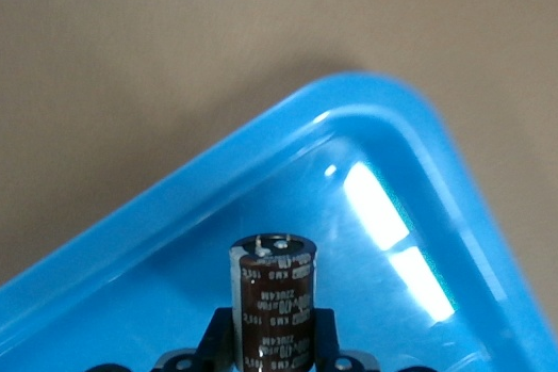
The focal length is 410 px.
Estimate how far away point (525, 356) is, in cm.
17.2
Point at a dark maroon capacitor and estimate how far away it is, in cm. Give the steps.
Pixel: (271, 265)
Opposite edges: (233, 309), (313, 309)
Size in pixels = 313 - 233 = 80 px
Actual size ≈ 2.7 cm
Depth = focal length · actual size / size in pixels = 410 · 2.7 / 80 = 13.8 cm
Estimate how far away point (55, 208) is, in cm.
16.8
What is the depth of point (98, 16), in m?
0.15
